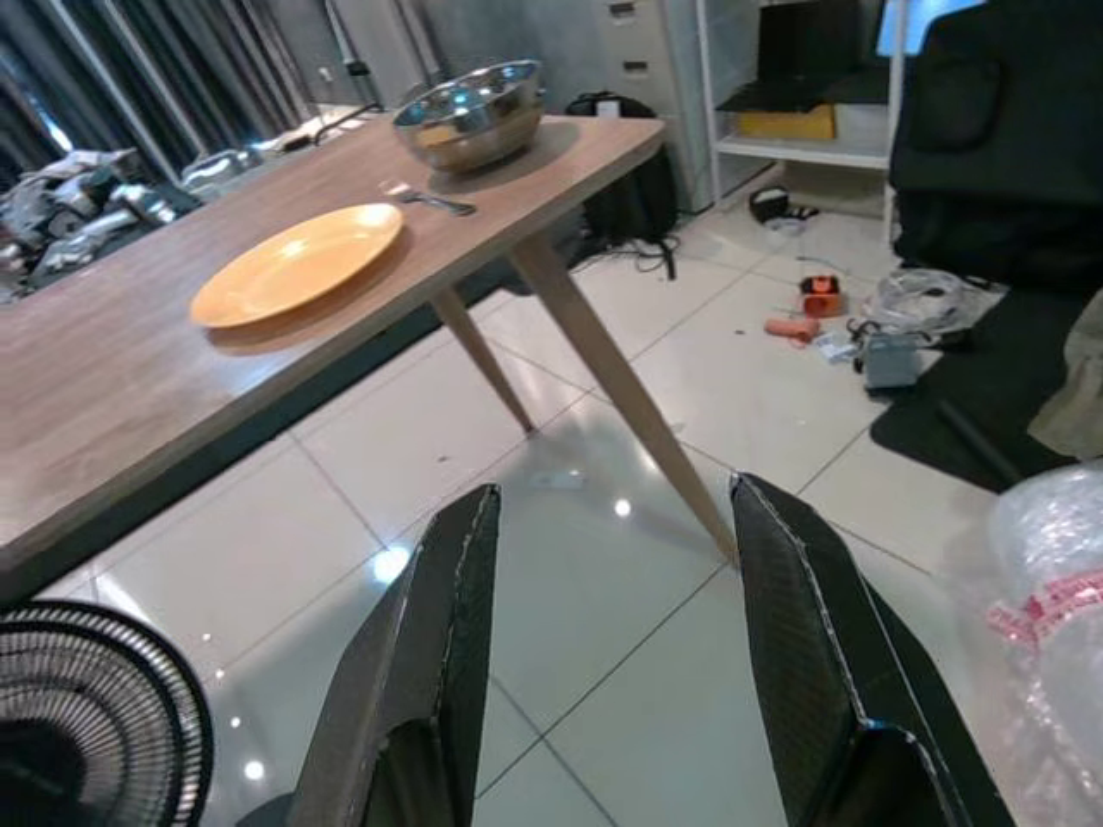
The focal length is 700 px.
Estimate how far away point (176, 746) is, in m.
0.681
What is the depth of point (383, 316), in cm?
54.6
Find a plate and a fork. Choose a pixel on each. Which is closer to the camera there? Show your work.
Plate: at (323, 250), depth ≈ 67.5 cm
Fork: at (400, 190), depth ≈ 75.3 cm
Comparison: 67.5 < 75.3
Closer: plate
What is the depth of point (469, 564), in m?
0.088
